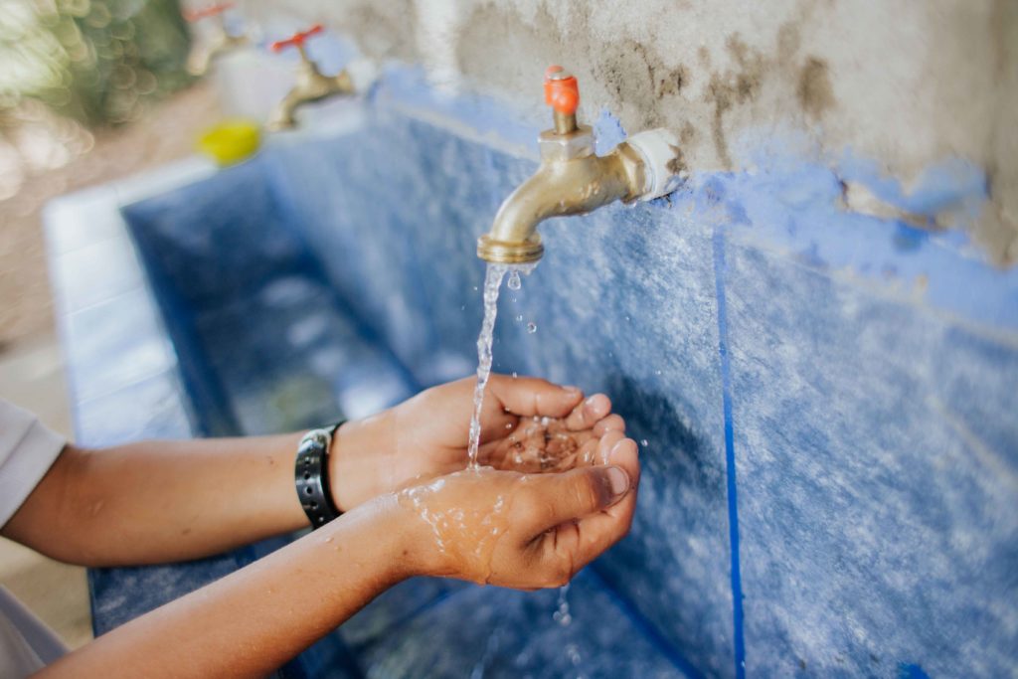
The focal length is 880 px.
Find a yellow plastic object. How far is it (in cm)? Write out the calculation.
Position in the image: (230, 141)
Edge pixels: (199, 147), (260, 134)
Size in pixels = √((260 - 199)² + (147 - 134)²) = 62 px
True size ≈ 9.0 cm
Distance = focal length · true size / size in pixels = 880 · 9.0 / 62 = 127.7 cm
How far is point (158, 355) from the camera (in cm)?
74.5
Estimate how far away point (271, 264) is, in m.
1.259
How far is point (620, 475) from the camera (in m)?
0.495
